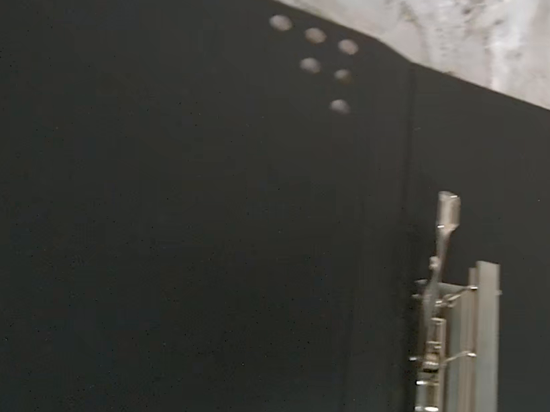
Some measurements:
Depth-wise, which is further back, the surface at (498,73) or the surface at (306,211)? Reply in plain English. The more distant is the surface at (498,73).
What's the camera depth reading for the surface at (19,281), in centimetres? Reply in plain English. It's about 17.1 cm away.
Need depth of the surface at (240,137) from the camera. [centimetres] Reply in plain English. Approximately 19.6 cm.
